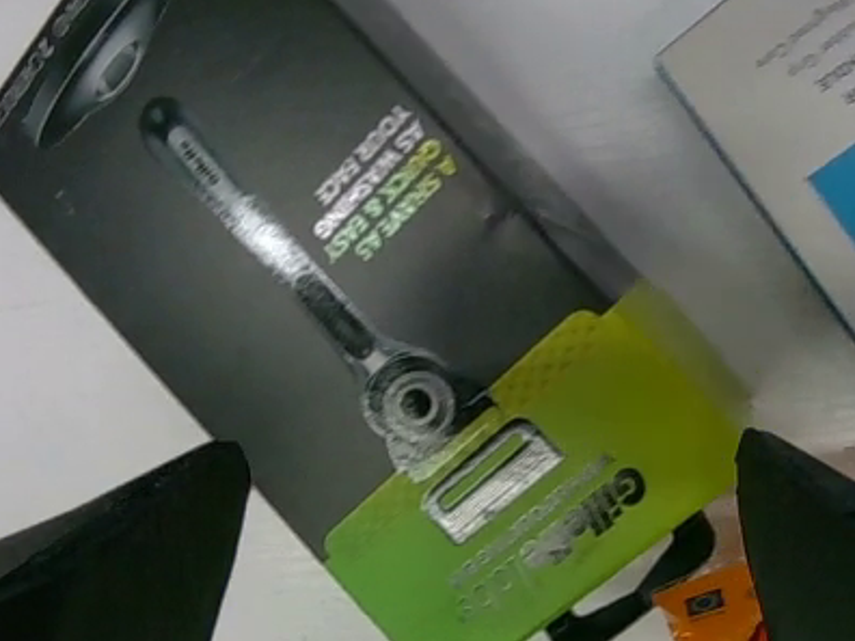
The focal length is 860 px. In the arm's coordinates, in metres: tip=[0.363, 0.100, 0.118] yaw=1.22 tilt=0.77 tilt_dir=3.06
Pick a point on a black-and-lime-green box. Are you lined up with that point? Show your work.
Black-and-lime-green box: pixel (223, 134)
Where the gripper would land if it went straight down: (540, 409)
Offset right in the image ≈ -0.071 m
Offset up in the image ≈ 0.061 m
Image right, in the arm's axes = (cos(yaw), sin(yaw)) = (cos(1.22), sin(1.22)) = (0.344, 0.939)
Image up, in the arm's axes = (-sin(yaw), cos(yaw)) = (-0.939, 0.344)
Move = offset right * image right + offset up * image up = -0.071 * (0.344, 0.939) + 0.061 * (-0.939, 0.344) = (-0.082, -0.046) m
Goal = tip + move = (0.363, 0.100) + (-0.082, -0.046) = (0.281, 0.054) m
Distance to move = sqrt((-0.082)^2 + (-0.046)^2) = 0.094 m
Lined up (within 0.02 m)? 0.094 >= 0.02, so no
